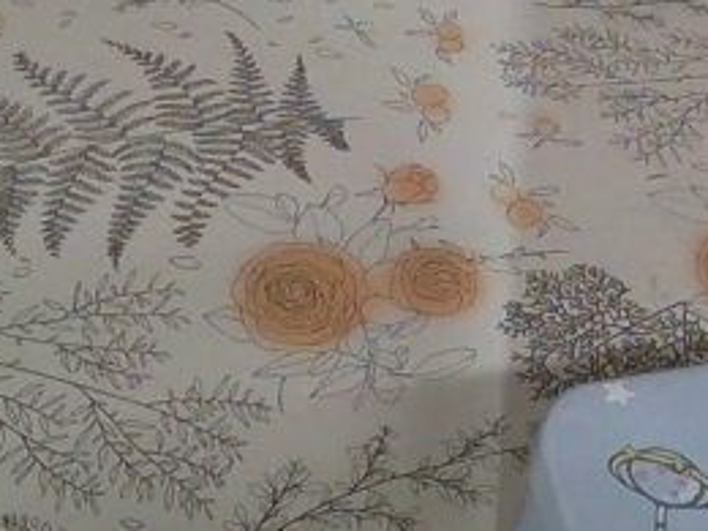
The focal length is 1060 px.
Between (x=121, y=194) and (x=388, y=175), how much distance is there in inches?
3.36

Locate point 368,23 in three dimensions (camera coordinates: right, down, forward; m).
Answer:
(0.006, -0.092, 0.403)

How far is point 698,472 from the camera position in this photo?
0.21 meters

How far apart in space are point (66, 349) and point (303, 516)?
0.08 metres

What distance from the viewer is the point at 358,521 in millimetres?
278

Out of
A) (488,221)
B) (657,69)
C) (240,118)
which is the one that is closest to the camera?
(488,221)

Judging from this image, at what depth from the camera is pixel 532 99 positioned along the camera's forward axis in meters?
0.38

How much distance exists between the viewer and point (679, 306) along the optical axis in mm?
327

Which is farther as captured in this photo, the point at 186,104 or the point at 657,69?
the point at 657,69

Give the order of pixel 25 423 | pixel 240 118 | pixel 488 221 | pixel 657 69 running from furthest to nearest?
1. pixel 657 69
2. pixel 240 118
3. pixel 488 221
4. pixel 25 423

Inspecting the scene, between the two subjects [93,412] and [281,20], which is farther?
[281,20]

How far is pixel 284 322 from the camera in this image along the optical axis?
1.038ft

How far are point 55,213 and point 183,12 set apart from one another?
10.4cm

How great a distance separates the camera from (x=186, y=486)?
0.927ft

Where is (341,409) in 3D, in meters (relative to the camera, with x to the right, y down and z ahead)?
(-0.003, 0.040, 0.299)

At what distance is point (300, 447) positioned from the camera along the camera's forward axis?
0.29 meters

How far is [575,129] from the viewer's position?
374 mm

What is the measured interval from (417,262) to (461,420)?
57 millimetres

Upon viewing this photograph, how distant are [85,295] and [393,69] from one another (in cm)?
14.0

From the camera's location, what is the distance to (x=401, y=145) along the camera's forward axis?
1.195ft

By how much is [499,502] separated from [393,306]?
2.74 inches

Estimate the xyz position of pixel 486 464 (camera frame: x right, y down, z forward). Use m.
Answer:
(0.037, 0.055, 0.290)

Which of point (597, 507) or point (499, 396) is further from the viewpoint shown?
point (499, 396)
